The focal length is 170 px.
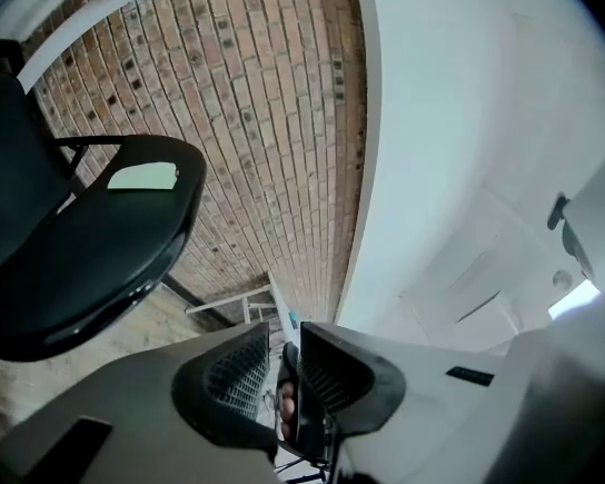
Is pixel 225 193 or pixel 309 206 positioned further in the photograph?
pixel 309 206

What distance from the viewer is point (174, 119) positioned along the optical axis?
41.8 centimetres

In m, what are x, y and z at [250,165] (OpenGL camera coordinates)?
(-0.216, 0.330, -0.659)

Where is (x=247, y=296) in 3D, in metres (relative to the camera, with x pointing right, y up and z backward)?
(-0.390, -0.394, -1.131)

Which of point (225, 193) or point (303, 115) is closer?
point (303, 115)

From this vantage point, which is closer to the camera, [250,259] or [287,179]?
[287,179]

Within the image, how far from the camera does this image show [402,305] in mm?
2932

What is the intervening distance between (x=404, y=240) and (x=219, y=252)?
1.43 m

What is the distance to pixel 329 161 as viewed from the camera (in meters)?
0.78

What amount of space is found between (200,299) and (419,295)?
128.01 inches

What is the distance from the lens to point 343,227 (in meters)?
1.16

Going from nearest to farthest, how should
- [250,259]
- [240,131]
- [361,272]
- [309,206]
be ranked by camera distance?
[240,131] < [309,206] < [250,259] < [361,272]

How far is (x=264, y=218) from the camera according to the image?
87.6 centimetres

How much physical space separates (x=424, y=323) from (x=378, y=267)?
6.988 ft

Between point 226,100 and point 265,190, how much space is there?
1.366 ft

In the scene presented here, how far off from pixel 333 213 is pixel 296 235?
26.7 centimetres

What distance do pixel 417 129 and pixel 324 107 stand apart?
46.2 centimetres

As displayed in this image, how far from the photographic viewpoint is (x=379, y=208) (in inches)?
37.19

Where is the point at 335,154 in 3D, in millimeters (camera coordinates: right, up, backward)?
(165, 426, -764)

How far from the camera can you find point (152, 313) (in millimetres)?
716

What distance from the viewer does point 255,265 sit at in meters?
1.11

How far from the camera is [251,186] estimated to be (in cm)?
72.7

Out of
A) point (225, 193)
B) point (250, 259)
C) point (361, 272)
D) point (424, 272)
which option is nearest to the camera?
point (225, 193)
